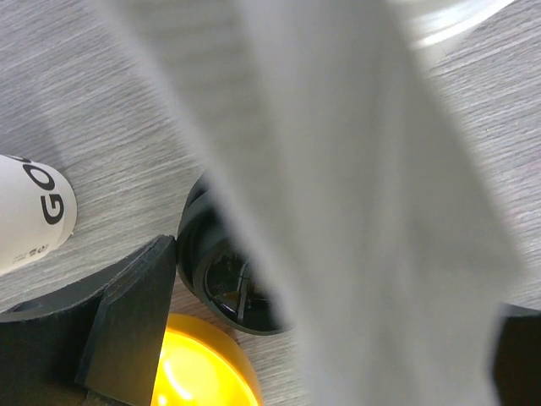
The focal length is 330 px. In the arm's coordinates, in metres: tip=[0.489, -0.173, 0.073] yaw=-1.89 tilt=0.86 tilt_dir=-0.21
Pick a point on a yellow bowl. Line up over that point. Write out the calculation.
Yellow bowl: at (205, 370)
Spot straight below the gripper: (271, 235)
Offset right in the image ≈ -0.037 m
Offset up in the image ≈ -0.076 m
Image right, in the arm's axes = (cos(yaw), sin(yaw)) = (cos(-1.89), sin(-1.89)) = (-0.314, -0.949)
Image up, in the arm's axes = (-sin(yaw), cos(yaw)) = (0.949, -0.314)
Move = offset right × image right + offset up × image up = -0.037 × (-0.314, -0.949) + (-0.076) × (0.949, -0.314) = (-0.061, 0.059) m
Target = tip + move = (0.489, -0.173) + (-0.061, 0.059) = (0.428, -0.114) m
Distance to move = √((-0.061)² + 0.059²) = 0.085 m
Lined up to begin with (within 0.02 m)? 0.085 ≥ 0.02, so no
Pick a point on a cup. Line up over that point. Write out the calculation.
Cup: at (38, 203)
Spot straight below the gripper: (271, 235)
Offset right in the image ≈ -0.127 m
Offset up in the image ≈ 0.018 m
Image right, in the arm's axes = (cos(yaw), sin(yaw)) = (cos(-1.89), sin(-1.89)) = (-0.314, -0.949)
Image up, in the arm's axes = (-sin(yaw), cos(yaw)) = (0.949, -0.314)
Move = offset right × image right + offset up × image up = -0.127 × (-0.314, -0.949) + 0.018 × (0.949, -0.314) = (0.057, 0.115) m
Target = tip + move = (0.489, -0.173) + (0.057, 0.115) = (0.546, -0.058) m
Distance to move = √(0.057² + 0.115²) = 0.128 m
Lined up to begin with (within 0.02 m)? 0.128 ≥ 0.02, so no
